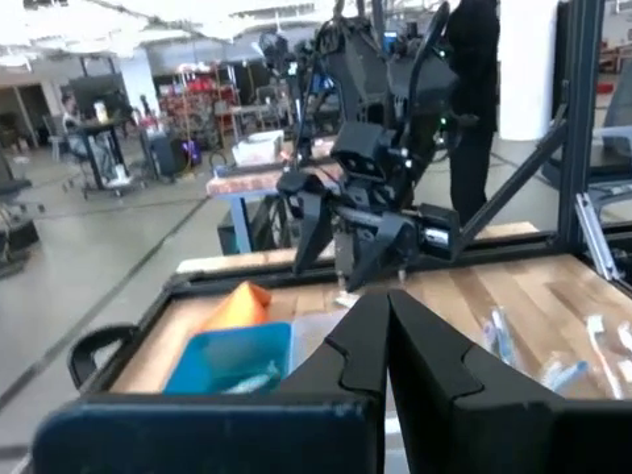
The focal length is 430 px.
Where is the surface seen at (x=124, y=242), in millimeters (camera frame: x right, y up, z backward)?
(-1733, -55, -3998)

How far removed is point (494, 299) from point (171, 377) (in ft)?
1.520

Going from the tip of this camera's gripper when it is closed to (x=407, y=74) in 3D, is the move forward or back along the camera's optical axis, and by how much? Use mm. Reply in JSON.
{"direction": "forward", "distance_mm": 269}

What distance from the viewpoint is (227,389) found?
1.760 ft

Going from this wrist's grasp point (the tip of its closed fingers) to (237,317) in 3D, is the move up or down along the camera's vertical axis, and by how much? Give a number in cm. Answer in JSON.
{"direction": "down", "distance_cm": 9.0}

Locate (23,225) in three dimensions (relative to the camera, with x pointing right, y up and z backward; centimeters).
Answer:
(-278.9, 10.6, -424.7)

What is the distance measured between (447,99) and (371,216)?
128 mm

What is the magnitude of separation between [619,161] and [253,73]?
415.1 cm

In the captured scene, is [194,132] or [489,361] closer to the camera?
[489,361]

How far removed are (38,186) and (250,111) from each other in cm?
297.3

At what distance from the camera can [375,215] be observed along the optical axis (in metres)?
0.407

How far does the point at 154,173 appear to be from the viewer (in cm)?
572.2

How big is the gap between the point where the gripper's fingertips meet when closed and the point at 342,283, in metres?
0.646

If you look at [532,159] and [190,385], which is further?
[532,159]

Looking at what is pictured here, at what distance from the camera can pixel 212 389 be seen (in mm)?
538

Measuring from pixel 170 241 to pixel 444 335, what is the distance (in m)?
3.998

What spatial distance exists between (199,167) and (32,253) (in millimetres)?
2248

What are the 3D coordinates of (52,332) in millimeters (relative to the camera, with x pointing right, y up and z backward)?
(-1555, -565, -2612)

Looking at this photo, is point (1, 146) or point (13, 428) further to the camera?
point (1, 146)

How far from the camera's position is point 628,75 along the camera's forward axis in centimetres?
218.4

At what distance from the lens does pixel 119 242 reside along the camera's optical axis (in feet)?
13.189

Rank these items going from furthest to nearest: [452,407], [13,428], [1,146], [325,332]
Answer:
[1,146] → [13,428] → [325,332] → [452,407]

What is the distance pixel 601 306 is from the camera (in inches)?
22.53

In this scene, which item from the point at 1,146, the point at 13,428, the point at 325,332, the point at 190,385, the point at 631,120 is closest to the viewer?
the point at 190,385

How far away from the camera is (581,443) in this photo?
0.033 meters

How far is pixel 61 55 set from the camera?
5.026 m

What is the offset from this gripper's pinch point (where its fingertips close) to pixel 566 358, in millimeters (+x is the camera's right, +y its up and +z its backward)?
(277, -123, -369)
